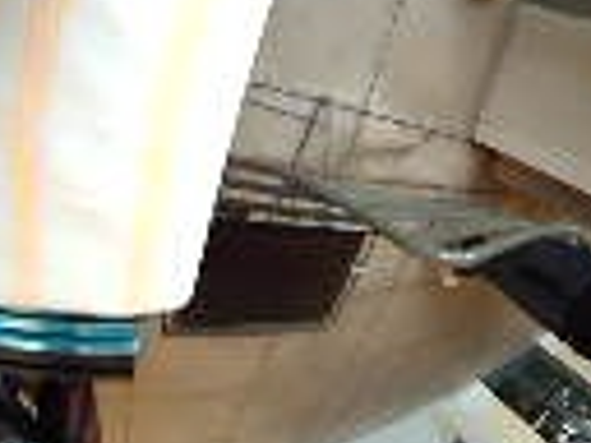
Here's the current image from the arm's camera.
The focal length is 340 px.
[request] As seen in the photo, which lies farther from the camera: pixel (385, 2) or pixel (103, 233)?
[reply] pixel (385, 2)
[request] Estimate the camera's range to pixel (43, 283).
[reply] 0.178 meters
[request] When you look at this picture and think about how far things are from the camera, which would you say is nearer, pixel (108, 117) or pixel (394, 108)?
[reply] pixel (108, 117)
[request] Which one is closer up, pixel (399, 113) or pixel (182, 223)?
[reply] pixel (182, 223)
